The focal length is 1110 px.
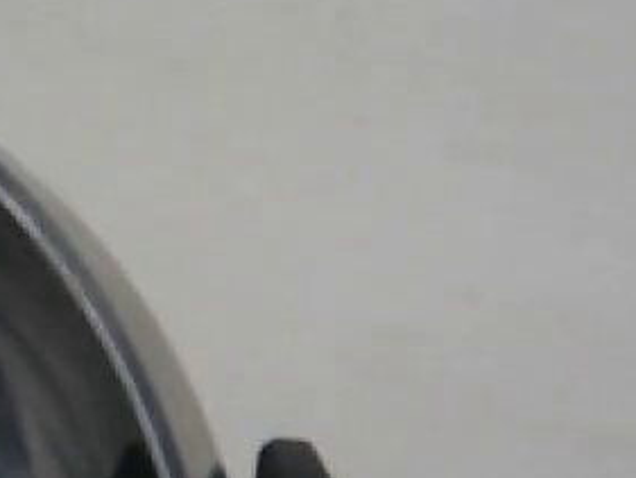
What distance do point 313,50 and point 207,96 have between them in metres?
0.034

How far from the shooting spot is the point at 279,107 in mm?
326

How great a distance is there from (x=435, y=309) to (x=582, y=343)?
0.038 metres

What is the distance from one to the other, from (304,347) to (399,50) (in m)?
0.093

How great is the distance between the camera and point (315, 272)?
307 mm

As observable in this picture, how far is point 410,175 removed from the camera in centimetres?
31.5

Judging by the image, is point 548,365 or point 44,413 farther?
point 548,365

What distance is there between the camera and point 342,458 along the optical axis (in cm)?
29.0

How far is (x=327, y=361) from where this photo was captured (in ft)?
0.981

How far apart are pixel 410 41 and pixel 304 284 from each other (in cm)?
8.0

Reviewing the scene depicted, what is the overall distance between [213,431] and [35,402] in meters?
0.149

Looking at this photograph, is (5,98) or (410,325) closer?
(410,325)

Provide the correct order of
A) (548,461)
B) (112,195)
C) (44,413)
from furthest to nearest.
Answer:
(112,195) > (548,461) > (44,413)

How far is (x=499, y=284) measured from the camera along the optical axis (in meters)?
0.302

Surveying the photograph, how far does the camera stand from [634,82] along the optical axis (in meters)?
0.319

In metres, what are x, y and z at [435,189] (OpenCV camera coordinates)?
(0.032, -0.014, 0.313)

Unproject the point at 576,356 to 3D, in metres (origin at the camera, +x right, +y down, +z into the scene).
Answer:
(0.066, 0.030, 0.294)

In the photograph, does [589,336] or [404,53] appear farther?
[404,53]

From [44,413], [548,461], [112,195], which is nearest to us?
[44,413]

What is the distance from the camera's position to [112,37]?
0.339 meters

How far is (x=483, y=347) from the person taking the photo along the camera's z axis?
0.297 meters

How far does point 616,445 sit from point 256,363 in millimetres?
93

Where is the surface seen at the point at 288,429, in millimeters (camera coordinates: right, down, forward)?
(-8, 50, 294)
